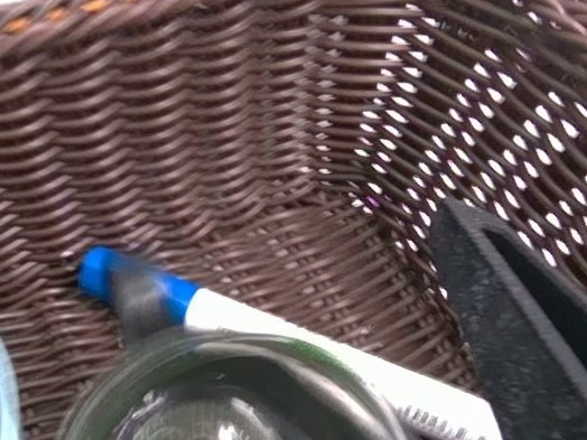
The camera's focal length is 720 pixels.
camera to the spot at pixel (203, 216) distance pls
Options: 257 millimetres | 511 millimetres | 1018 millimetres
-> 257 millimetres
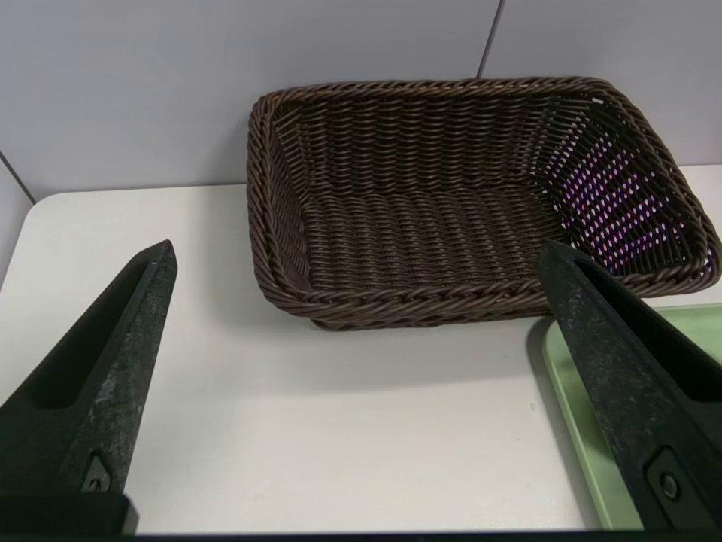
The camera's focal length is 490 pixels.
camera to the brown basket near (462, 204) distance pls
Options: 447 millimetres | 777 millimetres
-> 447 millimetres
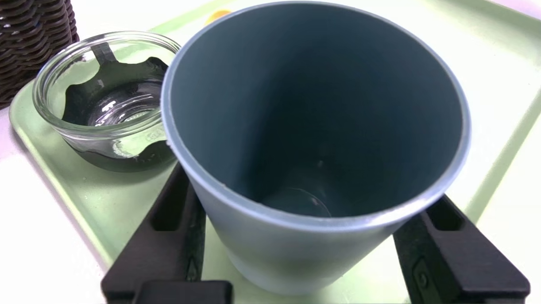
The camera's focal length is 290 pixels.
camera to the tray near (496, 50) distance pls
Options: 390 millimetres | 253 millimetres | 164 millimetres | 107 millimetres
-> 253 millimetres
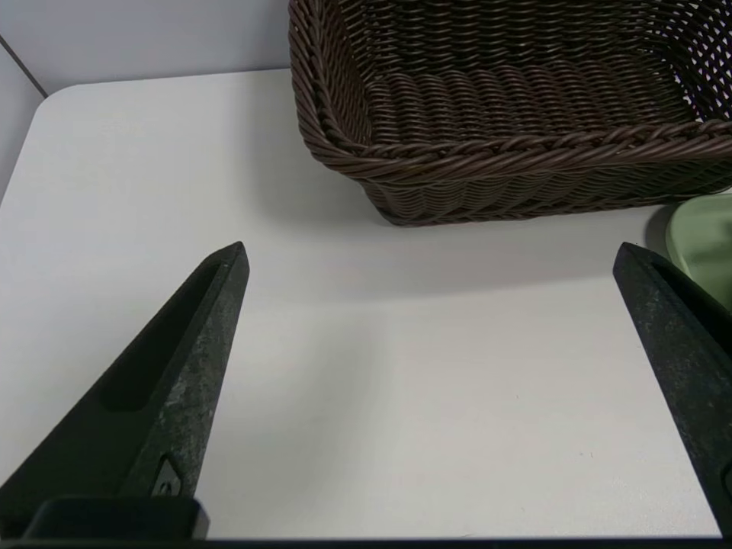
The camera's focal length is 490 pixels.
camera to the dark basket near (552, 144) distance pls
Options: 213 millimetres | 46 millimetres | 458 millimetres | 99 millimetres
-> 213 millimetres
